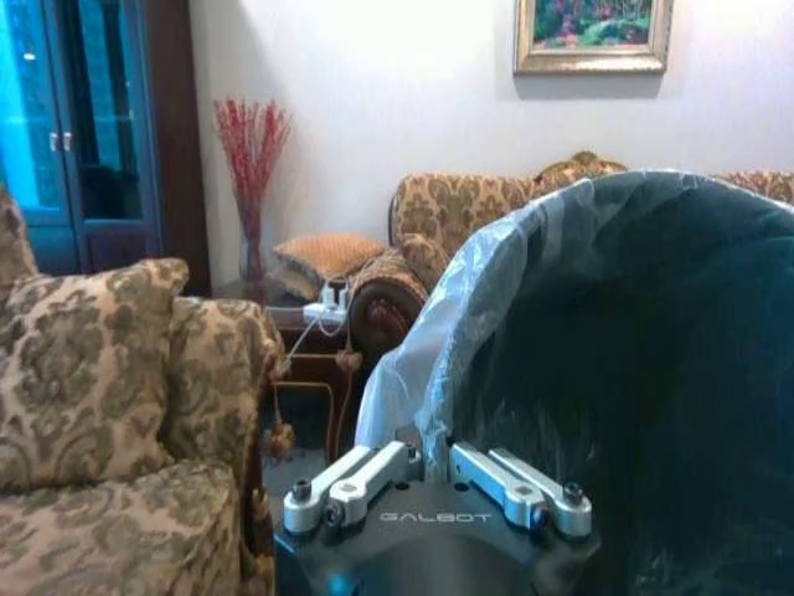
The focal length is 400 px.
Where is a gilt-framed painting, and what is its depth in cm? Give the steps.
Location: (563, 36)
Endpoints: (516, 37), (668, 37)
Span in pixels = 668 - 516 = 152 px
True span ≈ 79.7 cm
Distance = focal length · true span / span in pixels = 400 · 79.7 / 152 = 209.7 cm
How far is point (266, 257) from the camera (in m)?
2.357
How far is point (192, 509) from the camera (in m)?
0.758
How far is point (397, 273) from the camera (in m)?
1.483
